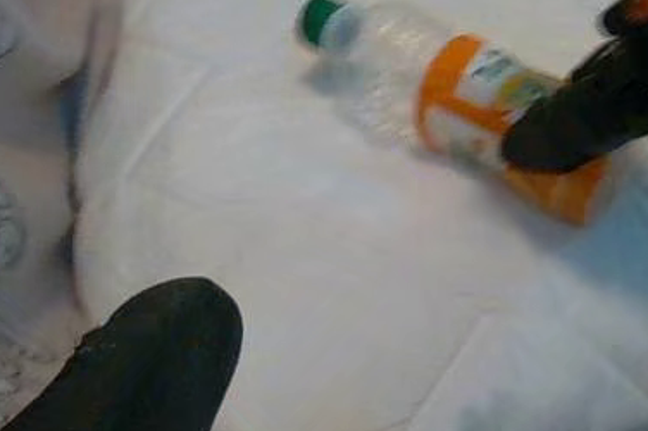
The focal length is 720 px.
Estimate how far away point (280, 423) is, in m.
0.303
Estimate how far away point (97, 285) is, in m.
0.346
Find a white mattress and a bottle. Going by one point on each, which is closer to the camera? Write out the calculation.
White mattress: at (457, 349), depth ≈ 31.9 cm
Bottle: at (416, 81), depth ≈ 35.1 cm
Depths: 31.9 < 35.1
Answer: white mattress
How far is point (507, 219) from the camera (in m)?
0.347
